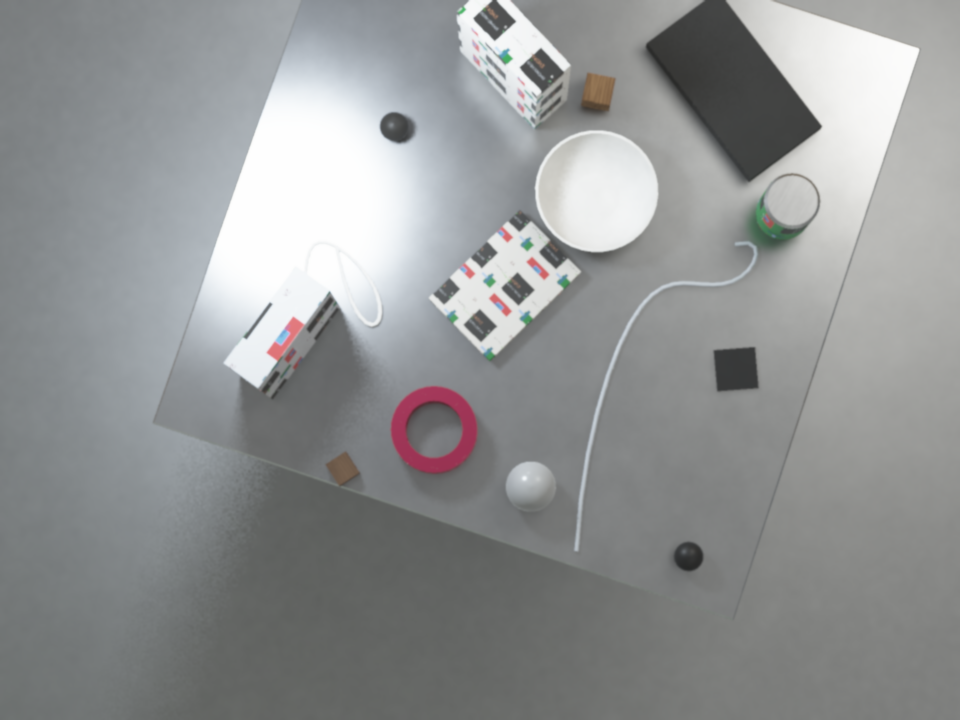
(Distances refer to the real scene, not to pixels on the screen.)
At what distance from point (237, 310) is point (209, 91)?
0.976m

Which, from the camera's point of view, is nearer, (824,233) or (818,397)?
(824,233)

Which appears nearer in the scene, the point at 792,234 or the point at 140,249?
the point at 792,234

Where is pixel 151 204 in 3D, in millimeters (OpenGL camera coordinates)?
(-568, 269, -4039)

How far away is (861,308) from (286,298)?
1362 millimetres

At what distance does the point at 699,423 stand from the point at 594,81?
48.4 centimetres

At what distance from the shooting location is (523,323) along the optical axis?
314.8 cm

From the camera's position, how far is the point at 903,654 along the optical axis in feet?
12.967

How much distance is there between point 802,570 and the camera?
13.016 ft

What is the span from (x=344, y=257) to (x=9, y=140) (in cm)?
110.2

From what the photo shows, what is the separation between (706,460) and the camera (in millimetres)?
3150

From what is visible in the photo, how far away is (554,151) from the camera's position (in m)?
3.140

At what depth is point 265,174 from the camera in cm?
319.3

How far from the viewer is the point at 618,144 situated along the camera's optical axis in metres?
3.156

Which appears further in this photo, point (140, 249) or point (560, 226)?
point (140, 249)

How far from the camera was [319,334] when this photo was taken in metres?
3.161

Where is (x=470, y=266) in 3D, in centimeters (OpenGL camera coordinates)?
(-1.3, 12.6, -315.6)
